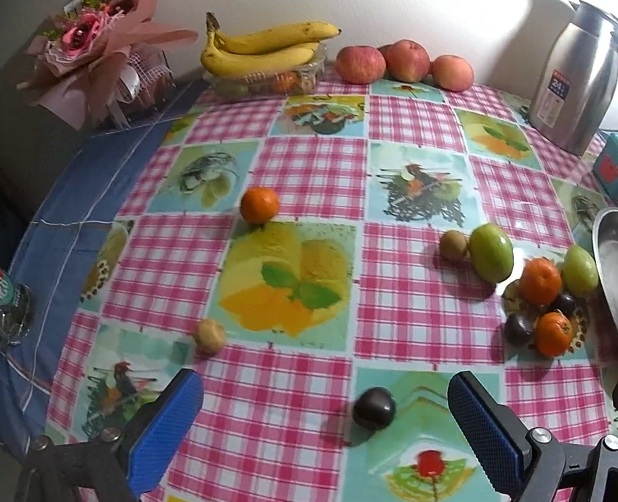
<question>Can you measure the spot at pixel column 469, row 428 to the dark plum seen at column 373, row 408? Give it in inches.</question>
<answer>3.5</answer>
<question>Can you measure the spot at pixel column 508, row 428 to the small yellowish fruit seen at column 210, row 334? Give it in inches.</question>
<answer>7.5</answer>
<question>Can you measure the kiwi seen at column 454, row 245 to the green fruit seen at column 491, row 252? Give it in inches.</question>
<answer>1.3</answer>
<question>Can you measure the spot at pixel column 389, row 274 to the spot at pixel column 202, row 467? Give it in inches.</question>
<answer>8.2</answer>
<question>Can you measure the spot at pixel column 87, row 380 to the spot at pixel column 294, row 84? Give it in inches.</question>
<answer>18.0</answer>
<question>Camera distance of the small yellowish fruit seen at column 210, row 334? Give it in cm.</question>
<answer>19.8</answer>
